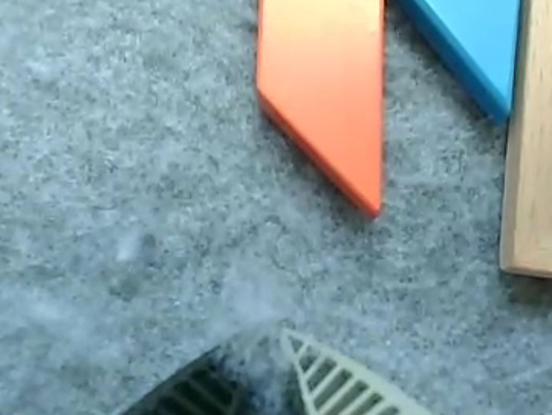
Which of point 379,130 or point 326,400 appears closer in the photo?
point 326,400

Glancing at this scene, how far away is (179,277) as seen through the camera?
13.8 cm

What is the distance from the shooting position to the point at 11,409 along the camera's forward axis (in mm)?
134

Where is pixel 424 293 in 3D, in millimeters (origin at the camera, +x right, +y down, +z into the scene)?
(30, 17, 137)

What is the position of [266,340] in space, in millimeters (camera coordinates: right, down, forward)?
(-2, 26, 133)

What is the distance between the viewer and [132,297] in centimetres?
13.8

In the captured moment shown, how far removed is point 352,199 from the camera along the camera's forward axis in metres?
0.133

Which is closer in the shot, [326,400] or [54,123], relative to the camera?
[326,400]

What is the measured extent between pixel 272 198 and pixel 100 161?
0.036 metres

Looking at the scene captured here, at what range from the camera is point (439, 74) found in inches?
5.73

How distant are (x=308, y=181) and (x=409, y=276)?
2.8 centimetres

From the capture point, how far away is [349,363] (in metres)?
0.116

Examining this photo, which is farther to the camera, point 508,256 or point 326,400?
point 508,256

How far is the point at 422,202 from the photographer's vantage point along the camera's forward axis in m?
0.140

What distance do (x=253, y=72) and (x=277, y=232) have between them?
3.4cm

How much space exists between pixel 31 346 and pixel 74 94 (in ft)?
0.169

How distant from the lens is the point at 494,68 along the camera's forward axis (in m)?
0.136

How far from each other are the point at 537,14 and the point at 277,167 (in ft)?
0.199

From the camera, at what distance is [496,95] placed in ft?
0.444

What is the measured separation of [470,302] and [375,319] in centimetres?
2.0

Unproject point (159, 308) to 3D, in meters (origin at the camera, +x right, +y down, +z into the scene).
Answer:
(-0.023, 0.020, 0.137)
